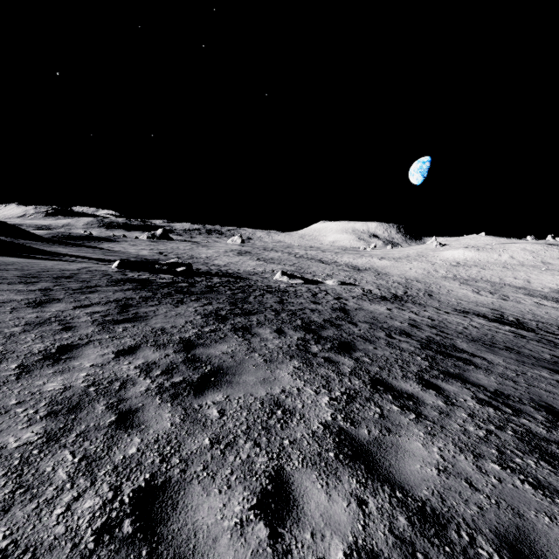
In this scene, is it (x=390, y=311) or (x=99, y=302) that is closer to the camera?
(x=99, y=302)

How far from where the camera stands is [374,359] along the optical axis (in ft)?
21.9

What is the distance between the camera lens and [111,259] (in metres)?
28.4

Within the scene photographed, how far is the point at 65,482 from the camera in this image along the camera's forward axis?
236 centimetres

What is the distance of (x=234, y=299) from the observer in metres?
13.3

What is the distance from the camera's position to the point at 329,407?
4.09 metres

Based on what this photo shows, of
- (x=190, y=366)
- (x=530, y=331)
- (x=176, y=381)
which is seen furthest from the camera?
(x=530, y=331)

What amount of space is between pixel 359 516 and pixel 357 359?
14.3ft

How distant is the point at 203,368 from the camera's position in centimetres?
501

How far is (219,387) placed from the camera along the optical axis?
4.36 meters

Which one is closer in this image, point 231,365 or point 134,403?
point 134,403

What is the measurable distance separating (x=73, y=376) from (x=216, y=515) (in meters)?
3.24

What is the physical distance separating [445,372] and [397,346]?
6.69 ft

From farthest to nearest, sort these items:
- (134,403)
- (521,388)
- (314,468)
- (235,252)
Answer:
(235,252) → (521,388) → (134,403) → (314,468)

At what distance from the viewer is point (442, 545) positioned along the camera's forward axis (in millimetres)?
2145

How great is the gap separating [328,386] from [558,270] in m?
63.0

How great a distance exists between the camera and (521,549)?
2.16m

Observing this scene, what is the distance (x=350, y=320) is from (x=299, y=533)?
32.8ft

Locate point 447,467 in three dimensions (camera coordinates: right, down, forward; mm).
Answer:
(1815, 2032, 3018)

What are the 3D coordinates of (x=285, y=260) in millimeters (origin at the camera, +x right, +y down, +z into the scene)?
(1297, -4290, 63844)

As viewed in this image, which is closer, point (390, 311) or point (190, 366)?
point (190, 366)

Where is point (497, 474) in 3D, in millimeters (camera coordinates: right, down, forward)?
(2319, 2078, 2975)

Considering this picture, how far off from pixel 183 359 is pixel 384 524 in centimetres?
405
